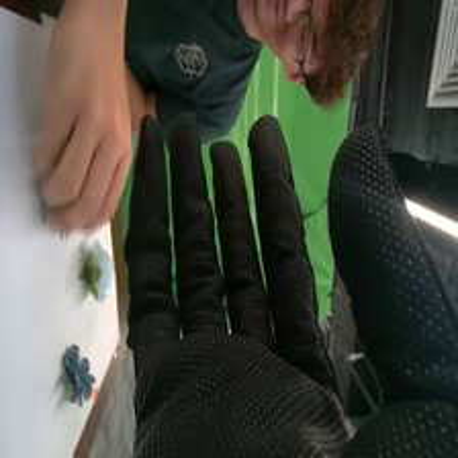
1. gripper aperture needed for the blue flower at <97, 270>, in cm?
Close to 3.6 cm.
